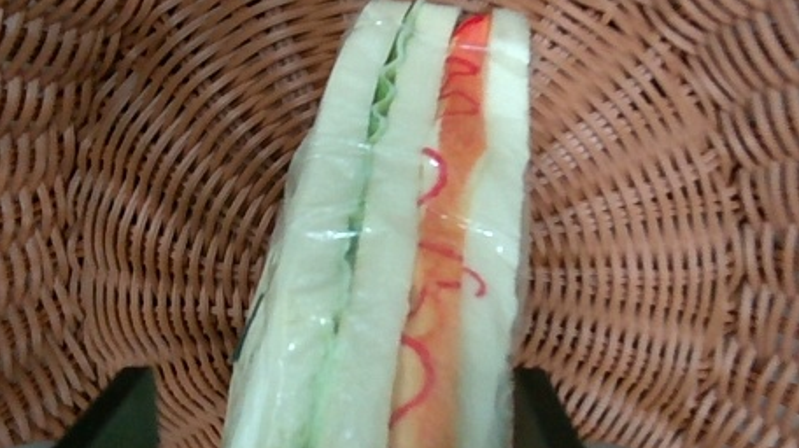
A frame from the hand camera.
Picture the gripper moving 30 millimeters forward the way it points: would its fingertips end up past the basket located at (51, 125)? (Y/N) Answer: N.
What horizontal direction, left or right, takes the sandwich to the basket located at (51, 125) in this picture? Answer: Left.
The basket located at (51, 125) is the goal: which vertical direction on screen gets the sandwich there? Answer: Up.
If someone dragged the basket located at (51, 125) to the sandwich, would that drag bring the object closer to the camera or farther from it? Answer: Closer.
